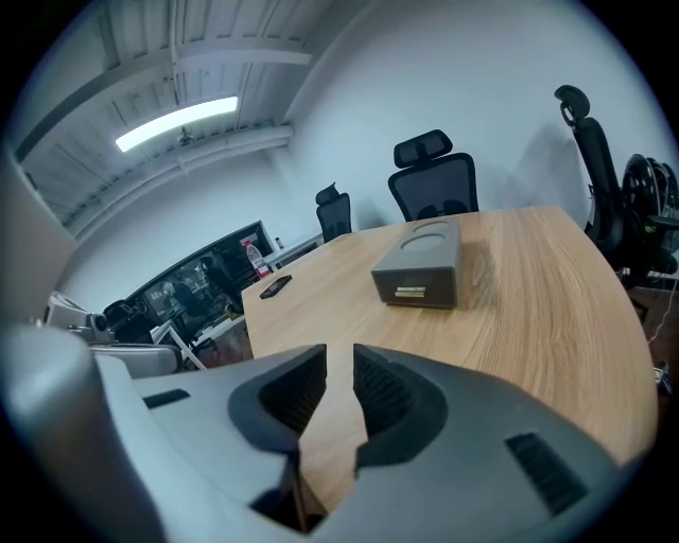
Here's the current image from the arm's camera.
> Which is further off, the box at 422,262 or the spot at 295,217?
The more distant is the spot at 295,217.
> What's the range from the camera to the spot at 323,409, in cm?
Roughly 13.7 cm from the viewpoint.
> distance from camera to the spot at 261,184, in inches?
Estimated at 95.7 in.
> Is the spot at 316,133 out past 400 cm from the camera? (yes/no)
No.
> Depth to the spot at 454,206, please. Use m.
That's 0.776 m.
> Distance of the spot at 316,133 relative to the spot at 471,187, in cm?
Estimated: 196.6 cm.
